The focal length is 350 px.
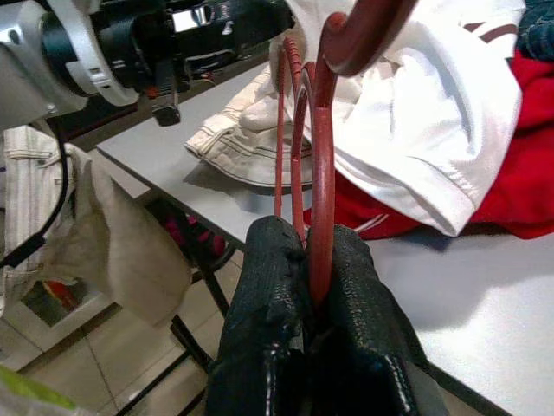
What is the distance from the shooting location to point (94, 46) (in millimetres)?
197

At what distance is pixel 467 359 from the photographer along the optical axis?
18.4 centimetres

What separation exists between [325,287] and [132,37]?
19.6 centimetres

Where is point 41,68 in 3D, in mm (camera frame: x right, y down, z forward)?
(-139, -80, 205)

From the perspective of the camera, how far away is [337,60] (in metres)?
0.060

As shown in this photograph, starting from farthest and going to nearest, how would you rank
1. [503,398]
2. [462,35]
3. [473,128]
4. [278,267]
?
[462,35] → [473,128] → [503,398] → [278,267]

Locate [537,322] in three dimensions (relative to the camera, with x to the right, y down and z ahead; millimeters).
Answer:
(140, 64, 190)

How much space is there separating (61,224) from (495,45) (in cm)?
57.2

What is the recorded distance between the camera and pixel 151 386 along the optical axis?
100.9cm

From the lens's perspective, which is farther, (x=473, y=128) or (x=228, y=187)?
(x=228, y=187)

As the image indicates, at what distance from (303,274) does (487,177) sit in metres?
0.177

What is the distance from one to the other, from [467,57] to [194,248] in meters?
0.653

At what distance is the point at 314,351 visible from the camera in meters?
0.062

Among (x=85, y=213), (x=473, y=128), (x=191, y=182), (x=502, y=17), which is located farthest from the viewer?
(x=85, y=213)

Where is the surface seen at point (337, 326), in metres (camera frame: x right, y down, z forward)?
(0.010, 0.021, 0.061)

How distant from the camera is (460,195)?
197mm

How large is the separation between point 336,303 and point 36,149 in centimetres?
56.2

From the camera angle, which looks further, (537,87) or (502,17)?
(502,17)

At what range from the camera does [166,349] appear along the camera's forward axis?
110.6 centimetres

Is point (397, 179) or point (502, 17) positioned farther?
point (502, 17)

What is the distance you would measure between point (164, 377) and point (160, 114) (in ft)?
3.368

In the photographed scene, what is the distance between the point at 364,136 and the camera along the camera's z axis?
0.799 ft

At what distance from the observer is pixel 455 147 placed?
20.7 centimetres
